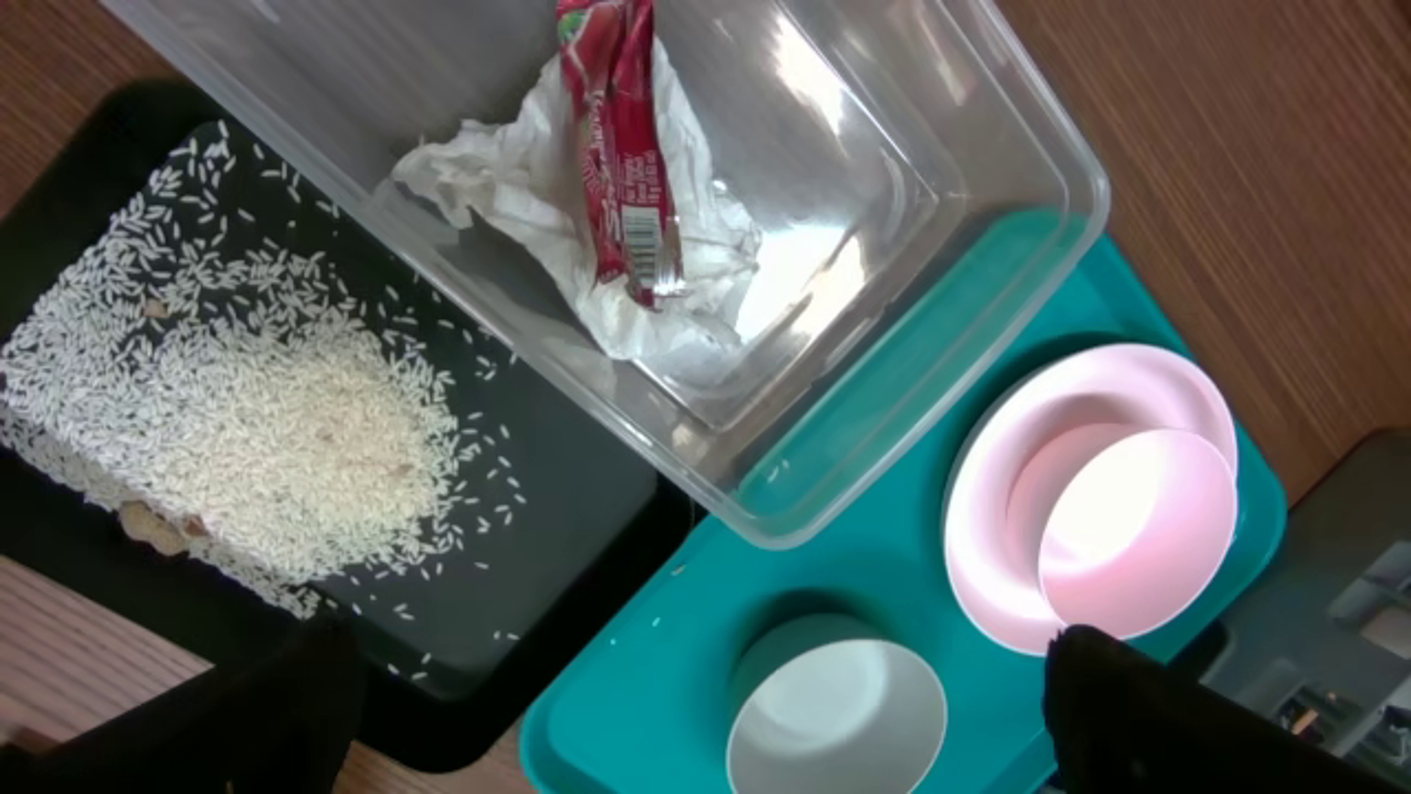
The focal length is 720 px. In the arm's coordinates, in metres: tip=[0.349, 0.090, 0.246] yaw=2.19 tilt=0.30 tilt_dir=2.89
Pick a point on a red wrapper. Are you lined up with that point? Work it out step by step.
Red wrapper: pixel (640, 190)
Going straight down, the gripper lands at: (585, 347)
Error right in the image ~ 0.022 m
Error up in the image ~ 0.063 m
Image right, in the arm's axes = (cos(yaw), sin(yaw)) = (cos(2.19), sin(2.19)) = (-0.580, 0.814)
Image up, in the arm's axes = (-sin(yaw), cos(yaw)) = (-0.814, -0.580)
Move = error right * image right + error up * image up = 0.022 * (-0.580, 0.814) + 0.063 * (-0.814, -0.580) = (-0.064, -0.019) m
Target = tip + move = (0.349, 0.090) + (-0.064, -0.019) = (0.285, 0.071) m
Length of the move = sqrt((-0.064)**2 + (-0.019)**2) = 0.067 m
Lined up (within 0.02 m)? 0.067 >= 0.02, so no
